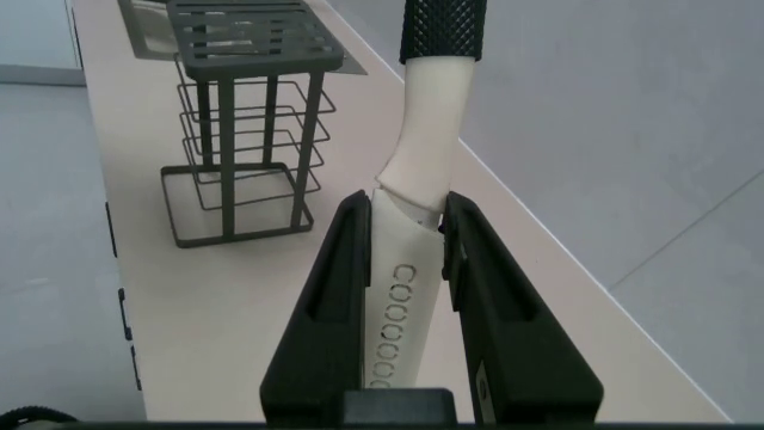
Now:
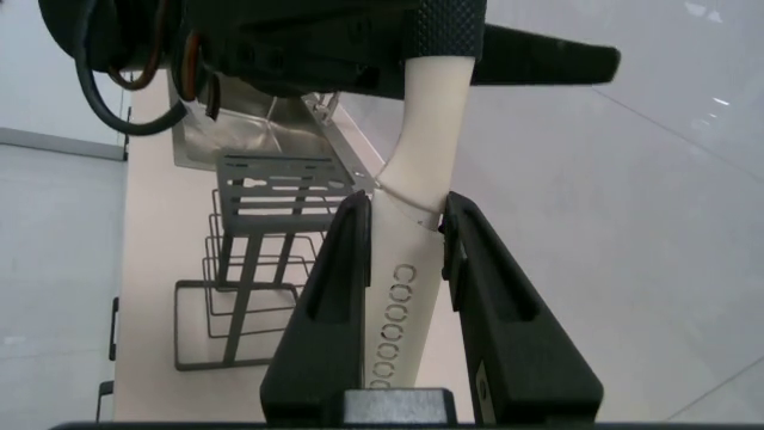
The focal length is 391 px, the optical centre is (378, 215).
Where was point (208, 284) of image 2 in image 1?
[194, 169]
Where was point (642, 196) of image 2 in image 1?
[643, 19]
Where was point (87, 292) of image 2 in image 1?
[86, 220]
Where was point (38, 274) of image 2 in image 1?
[32, 208]
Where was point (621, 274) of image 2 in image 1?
[618, 110]
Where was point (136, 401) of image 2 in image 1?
[144, 275]
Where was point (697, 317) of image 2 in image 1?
[696, 137]
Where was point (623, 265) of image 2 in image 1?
[621, 101]
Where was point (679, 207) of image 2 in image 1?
[683, 21]
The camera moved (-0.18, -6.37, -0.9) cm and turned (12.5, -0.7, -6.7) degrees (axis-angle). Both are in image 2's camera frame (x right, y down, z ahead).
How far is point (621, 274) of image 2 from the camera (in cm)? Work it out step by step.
Same point in image 1: (618, 110)
Lens distortion: small
Corrected for the turn = (618, 110) rotated by (-12.5, 0.7, 6.7) degrees = (624, 225)
Shift in y = 225 − 274 = -49 px
Pixels from centre = 225 − 215 = 10 px
Depth = (focal length × move down − pixels from centre × move ahead) ÷ shift = (391 × (-6.37) − 10 × (-0.9)) ÷ (-49) = (-2490.67 − (-9)) ÷ (-49) = -2481.67 ÷ (-49) = 50.6 cm
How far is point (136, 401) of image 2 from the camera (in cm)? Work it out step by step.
Same point in image 1: (144, 275)
Lens distortion: small
Corrected for the turn = (144, 275) rotated by (-12.5, 0.7, 6.7) degrees = (128, 336)
Shift in y = 336 − 401 = -65 px
Pixels from centre = 336 − 215 = 121 px
Depth = (focal length × move down − pixels from centre × move ahead) ÷ shift = (391 × (-6.37) − 121 × (-0.9)) ÷ (-65) = (-2490.67 − (-108.9)) ÷ (-65) = -2381.77 ÷ (-65) = 36.6 cm
